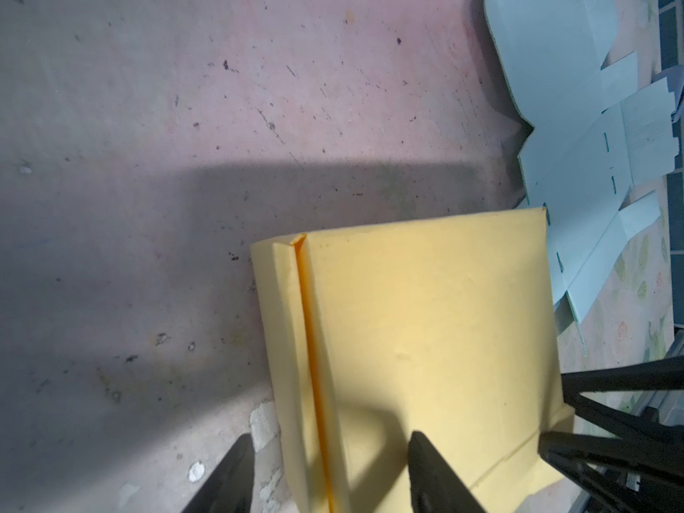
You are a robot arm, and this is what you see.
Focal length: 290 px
**Which one is more in the foreground, the orange slit at pixel <311, 355> or the point at <612, 295>?**
Checking the orange slit at pixel <311, 355> against the point at <612, 295>, the one with less depth is the orange slit at pixel <311, 355>.

**Straight-line distance, the orange slit at pixel <311, 355> to the point at <32, 198> in cm?**
The actual distance between the orange slit at pixel <311, 355> and the point at <32, 198> is close to 10.0 cm.

**Is the point at <51, 375> nearer the camera than the point at <673, 132>, or is it the reverse?**
Looking at the point at <51, 375> and the point at <673, 132>, the camera sits closer to the point at <51, 375>.

**What is the depth value of the point at <251, 213> in cm?**
The point at <251, 213> is at a depth of 12.5 cm.

**How much distance separates the camera from the point at <223, 279> in cm?**
The point at <223, 279> is at a depth of 11.8 cm.

